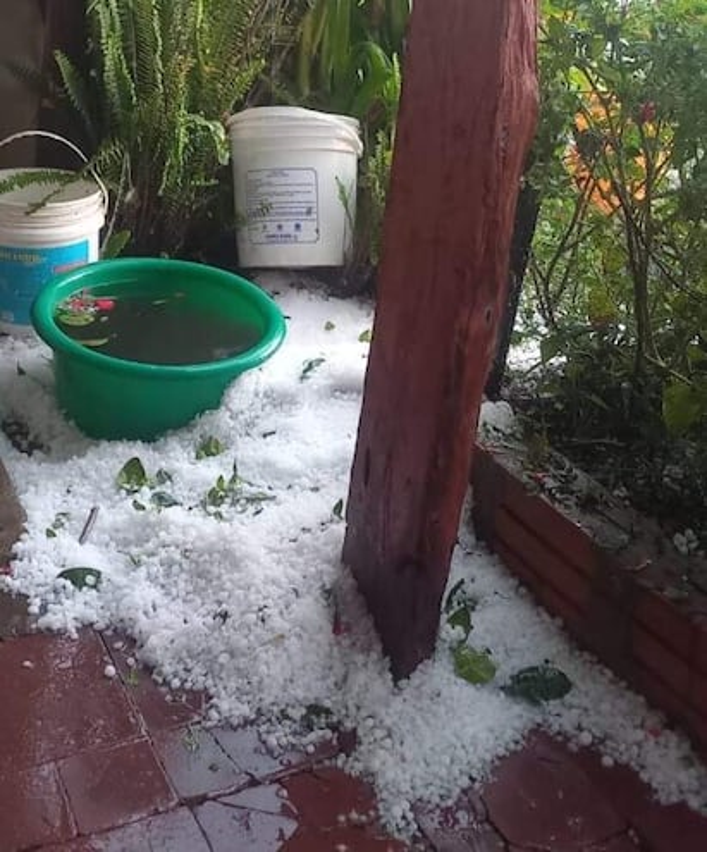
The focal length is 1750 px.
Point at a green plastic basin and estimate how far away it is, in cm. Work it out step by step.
Pixel: (150, 384)
Endpoints: (55, 377), (277, 308)
Size in pixels = sqrt((277 - 55)^2 + (377 - 308)^2) = 232 px
Actual size ≈ 45.3 cm
Depth = focal length * actual size / size in pixels = 1750 * 45.3 / 232 = 341.7 cm
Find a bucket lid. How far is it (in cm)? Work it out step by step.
Pixel: (296, 123)
Endpoints: (231, 116), (358, 129)
Size in pixels = sqrt((358 - 231)^2 + (129 - 116)^2) = 128 px
Actual size ≈ 28.2 cm
Depth = focal length * actual size / size in pixels = 1750 * 28.2 / 128 = 385.5 cm
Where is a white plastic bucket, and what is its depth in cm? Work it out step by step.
Pixel: (295, 186)
Endpoints: (291, 107), (296, 267)
Size in pixels = sqrt((296 - 291)^2 + (267 - 107)^2) = 160 px
Actual size ≈ 35.8 cm
Depth = focal length * actual size / size in pixels = 1750 * 35.8 / 160 = 391.6 cm
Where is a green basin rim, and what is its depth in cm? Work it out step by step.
Pixel: (143, 274)
Endpoints: (33, 305), (284, 326)
Size in pixels = sqrt((284 - 33)^2 + (326 - 305)^2) = 252 px
Actual size ≈ 51.2 cm
Depth = focal length * actual size / size in pixels = 1750 * 51.2 / 252 = 355.6 cm
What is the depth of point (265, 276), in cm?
409.4
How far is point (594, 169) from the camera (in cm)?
306.5
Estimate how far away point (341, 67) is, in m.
4.000
